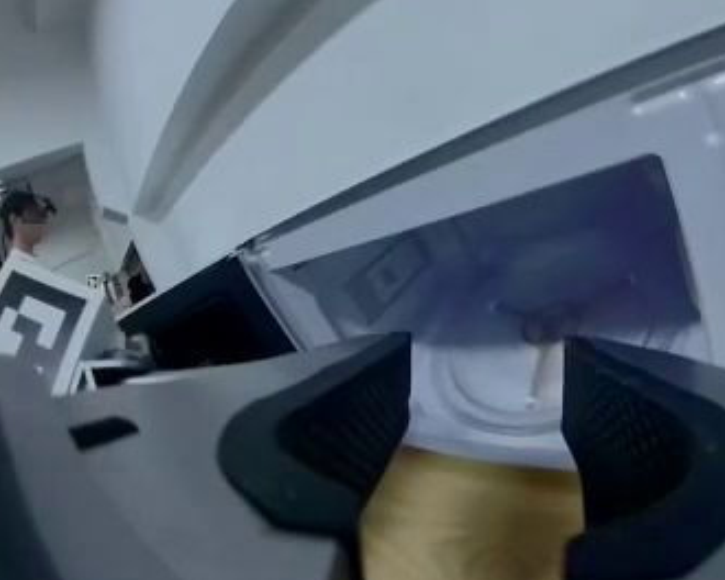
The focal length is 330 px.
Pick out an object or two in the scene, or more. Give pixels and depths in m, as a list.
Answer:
- plate [484, 389]: 0.284 m

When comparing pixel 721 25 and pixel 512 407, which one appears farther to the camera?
pixel 512 407

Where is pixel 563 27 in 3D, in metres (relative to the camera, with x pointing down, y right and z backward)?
(-0.410, 0.296, -0.345)

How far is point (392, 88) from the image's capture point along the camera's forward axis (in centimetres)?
63.7

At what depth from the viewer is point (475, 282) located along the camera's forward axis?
447mm

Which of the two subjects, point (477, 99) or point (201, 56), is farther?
point (201, 56)

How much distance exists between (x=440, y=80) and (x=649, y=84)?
60.4cm

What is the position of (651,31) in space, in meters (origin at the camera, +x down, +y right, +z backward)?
(-0.367, 0.407, -0.258)

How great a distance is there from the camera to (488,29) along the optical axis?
430 millimetres

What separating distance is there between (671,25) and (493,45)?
312 millimetres

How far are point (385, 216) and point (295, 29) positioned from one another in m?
0.867

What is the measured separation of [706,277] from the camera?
0.079m

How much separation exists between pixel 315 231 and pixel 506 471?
23.6cm

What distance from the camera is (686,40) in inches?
1.68

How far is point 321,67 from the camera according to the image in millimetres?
738

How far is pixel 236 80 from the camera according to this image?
101.0 centimetres

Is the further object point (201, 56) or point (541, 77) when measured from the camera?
point (201, 56)

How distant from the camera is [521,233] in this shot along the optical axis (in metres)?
0.410
